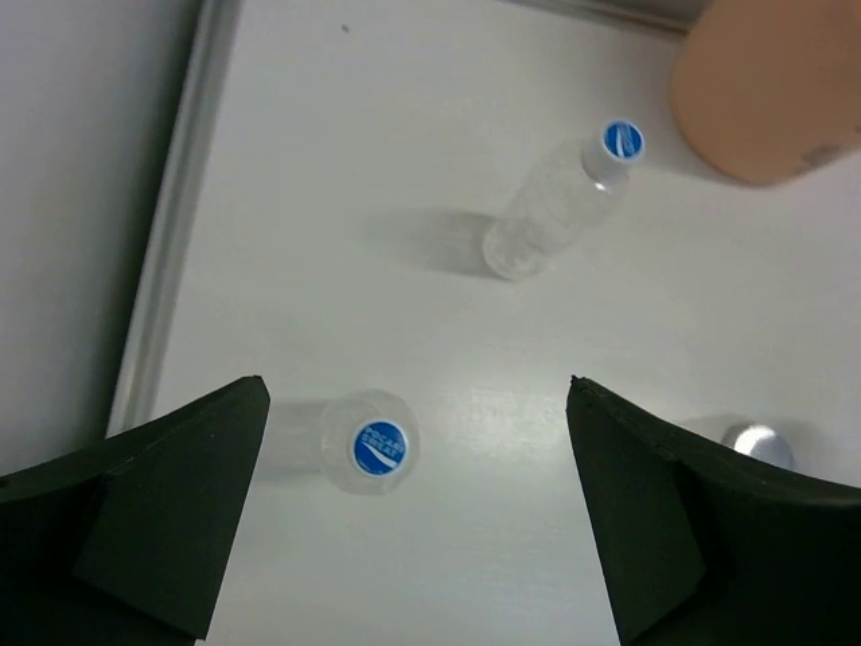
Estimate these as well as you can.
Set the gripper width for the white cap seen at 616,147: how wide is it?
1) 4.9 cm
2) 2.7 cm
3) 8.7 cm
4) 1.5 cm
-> 2
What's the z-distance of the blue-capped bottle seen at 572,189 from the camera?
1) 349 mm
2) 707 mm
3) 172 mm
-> 1
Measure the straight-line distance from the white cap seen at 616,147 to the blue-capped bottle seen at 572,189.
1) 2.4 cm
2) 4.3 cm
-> 2
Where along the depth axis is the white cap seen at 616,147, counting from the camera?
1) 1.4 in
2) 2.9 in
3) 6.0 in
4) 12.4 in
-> 4
